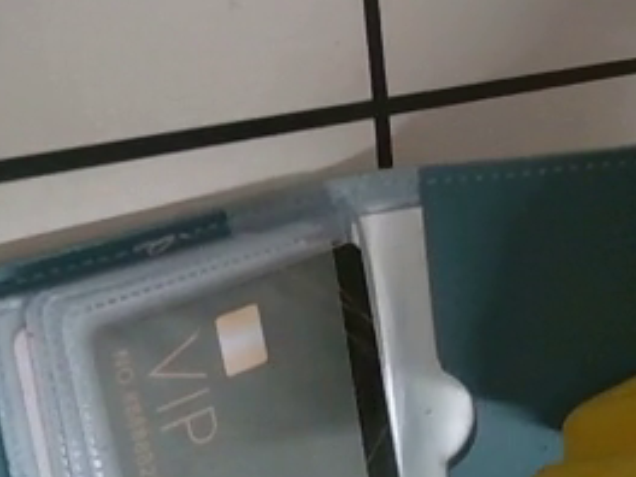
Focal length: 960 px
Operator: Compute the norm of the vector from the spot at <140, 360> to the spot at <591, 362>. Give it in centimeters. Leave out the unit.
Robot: 9.1
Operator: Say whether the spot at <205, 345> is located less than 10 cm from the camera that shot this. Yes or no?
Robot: no
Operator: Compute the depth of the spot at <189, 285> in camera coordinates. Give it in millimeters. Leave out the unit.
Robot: 164
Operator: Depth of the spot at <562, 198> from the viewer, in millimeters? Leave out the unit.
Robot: 189
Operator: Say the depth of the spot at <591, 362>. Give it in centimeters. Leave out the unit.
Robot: 19.4
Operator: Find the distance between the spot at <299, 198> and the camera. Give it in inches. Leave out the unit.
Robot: 7.3
